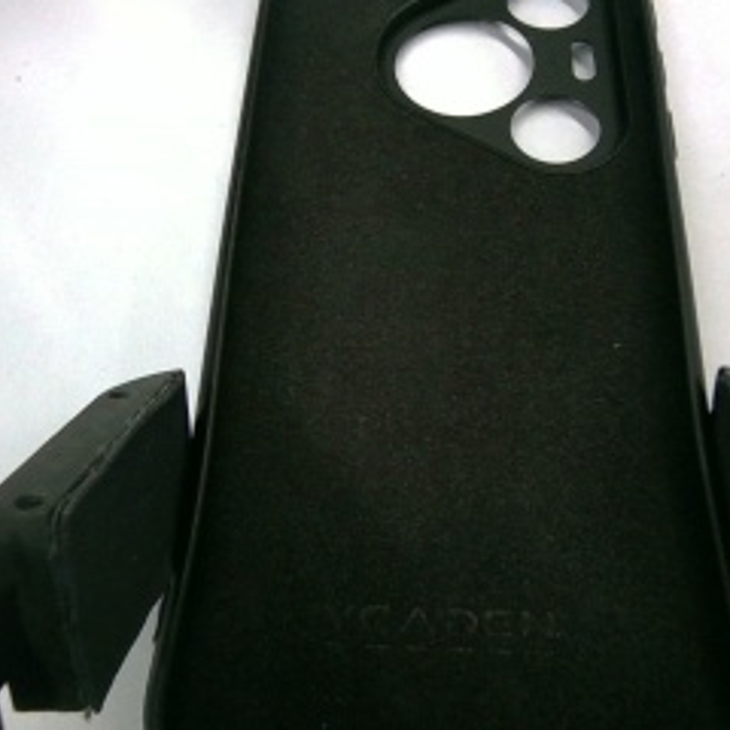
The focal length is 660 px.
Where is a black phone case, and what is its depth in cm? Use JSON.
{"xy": [457, 573], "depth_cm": 8.2}
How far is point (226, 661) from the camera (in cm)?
7.9
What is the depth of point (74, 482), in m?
0.06
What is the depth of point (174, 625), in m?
0.08
